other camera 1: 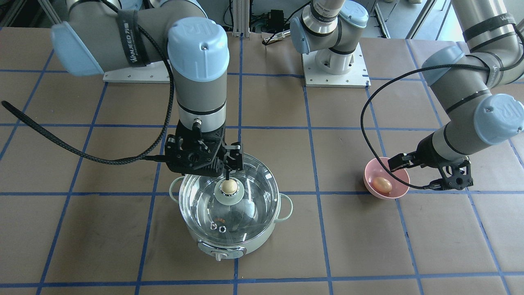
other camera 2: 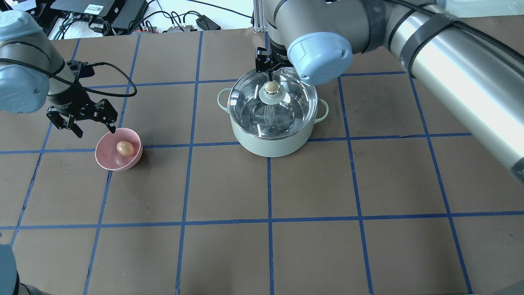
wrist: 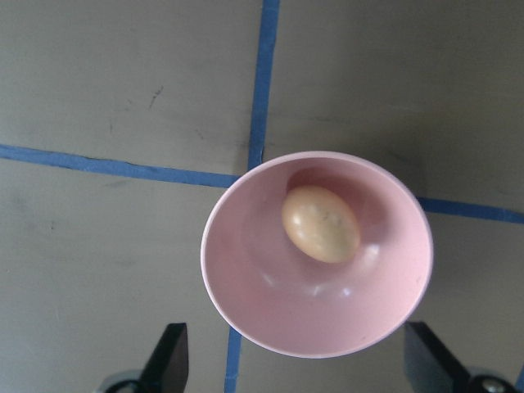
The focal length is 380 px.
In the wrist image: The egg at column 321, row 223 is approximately 0.06 m in width.
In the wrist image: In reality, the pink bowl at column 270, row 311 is 0.13 m wide.
